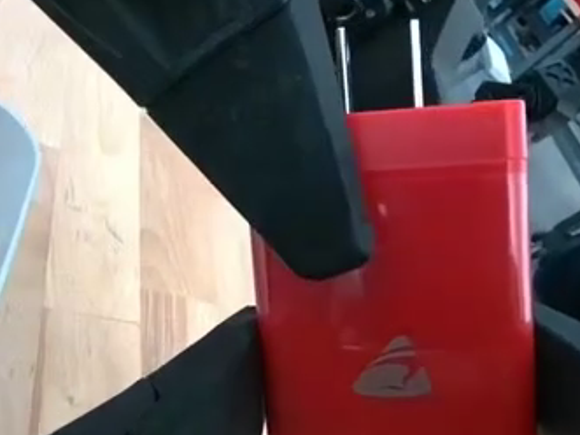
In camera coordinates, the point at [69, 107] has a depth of 13.4 in.
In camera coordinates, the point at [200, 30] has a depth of 3.5 in.
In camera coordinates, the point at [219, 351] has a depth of 3.3 in.
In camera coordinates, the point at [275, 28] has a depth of 3.3 in.
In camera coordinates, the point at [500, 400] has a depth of 3.4 in.
